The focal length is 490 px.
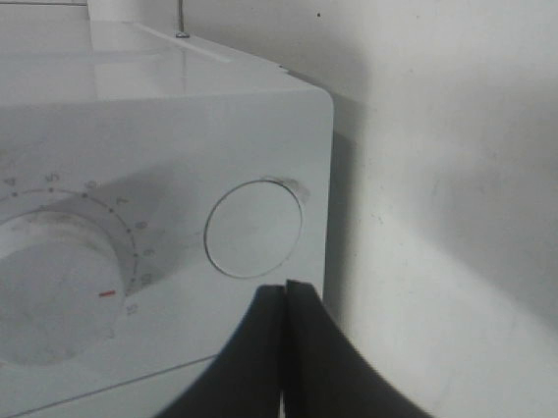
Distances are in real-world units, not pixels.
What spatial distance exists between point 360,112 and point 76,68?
0.103 meters

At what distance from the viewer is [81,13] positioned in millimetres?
844

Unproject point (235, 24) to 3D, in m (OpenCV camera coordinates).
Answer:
(-0.025, -0.106, 0.278)

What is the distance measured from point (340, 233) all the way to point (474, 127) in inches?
3.27

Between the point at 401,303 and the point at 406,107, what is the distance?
6.7 cm

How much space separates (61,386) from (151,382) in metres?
0.029

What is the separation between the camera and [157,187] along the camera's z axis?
148 mm

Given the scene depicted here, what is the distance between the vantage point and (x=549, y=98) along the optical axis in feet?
0.362

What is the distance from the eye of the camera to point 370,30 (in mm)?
166

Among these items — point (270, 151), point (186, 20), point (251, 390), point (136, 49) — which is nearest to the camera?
point (251, 390)

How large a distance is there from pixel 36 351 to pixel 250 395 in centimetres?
8.8

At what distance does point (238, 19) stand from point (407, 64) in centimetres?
15.0

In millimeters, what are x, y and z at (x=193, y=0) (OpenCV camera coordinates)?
(-61, -147, 343)

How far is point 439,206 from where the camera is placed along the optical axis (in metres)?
0.147

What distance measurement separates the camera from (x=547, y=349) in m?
0.120

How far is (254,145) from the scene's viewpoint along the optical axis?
158 millimetres

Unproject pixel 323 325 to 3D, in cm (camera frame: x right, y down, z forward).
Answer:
(0.9, 2.2, 9.5)

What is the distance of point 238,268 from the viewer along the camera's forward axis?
0.563ft

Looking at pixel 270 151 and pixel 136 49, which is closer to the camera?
pixel 270 151

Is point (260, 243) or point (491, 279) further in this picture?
point (260, 243)

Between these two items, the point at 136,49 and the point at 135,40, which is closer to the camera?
the point at 136,49

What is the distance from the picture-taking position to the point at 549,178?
0.113 m

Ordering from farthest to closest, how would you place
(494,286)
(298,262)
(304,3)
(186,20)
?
(186,20) > (304,3) > (298,262) > (494,286)
